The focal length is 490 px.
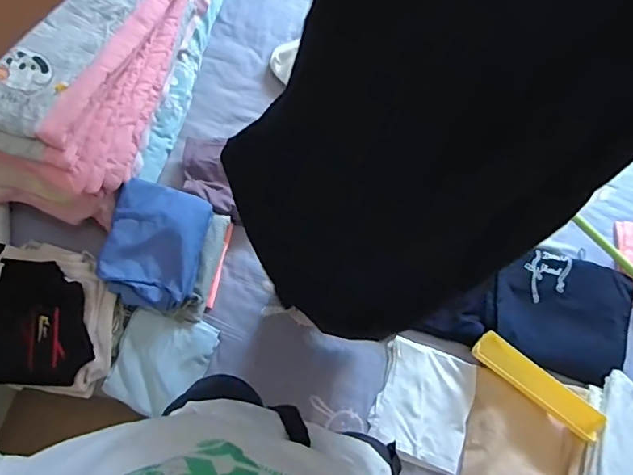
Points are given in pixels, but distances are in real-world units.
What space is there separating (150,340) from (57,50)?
565mm

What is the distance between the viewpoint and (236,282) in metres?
1.035

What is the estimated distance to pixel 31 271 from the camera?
0.911 m

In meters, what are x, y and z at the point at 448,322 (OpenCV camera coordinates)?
(0.284, 0.184, 1.089)

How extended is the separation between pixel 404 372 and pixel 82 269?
2.202 feet

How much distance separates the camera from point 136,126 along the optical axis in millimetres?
936

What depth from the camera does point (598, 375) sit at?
1.026 m

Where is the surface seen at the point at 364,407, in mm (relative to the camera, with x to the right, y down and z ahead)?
(94, 337, 987)

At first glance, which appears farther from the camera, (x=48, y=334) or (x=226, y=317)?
(x=226, y=317)

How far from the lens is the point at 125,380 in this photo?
3.111 ft

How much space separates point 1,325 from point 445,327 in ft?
2.915

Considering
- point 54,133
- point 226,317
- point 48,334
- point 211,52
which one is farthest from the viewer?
point 211,52

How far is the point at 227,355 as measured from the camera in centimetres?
98.5

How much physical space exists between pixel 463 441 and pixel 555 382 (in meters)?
0.211

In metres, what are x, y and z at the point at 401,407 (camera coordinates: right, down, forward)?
(0.166, 0.334, 0.983)

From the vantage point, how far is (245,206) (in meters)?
0.414

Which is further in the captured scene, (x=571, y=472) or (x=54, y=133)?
(x=571, y=472)

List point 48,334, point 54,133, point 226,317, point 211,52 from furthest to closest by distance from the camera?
point 211,52
point 226,317
point 48,334
point 54,133

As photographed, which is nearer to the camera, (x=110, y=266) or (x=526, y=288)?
(x=110, y=266)

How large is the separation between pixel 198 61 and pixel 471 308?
84.9 centimetres

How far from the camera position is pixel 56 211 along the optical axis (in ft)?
3.059

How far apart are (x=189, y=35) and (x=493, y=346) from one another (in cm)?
96.2

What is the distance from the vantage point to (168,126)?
109.3 centimetres
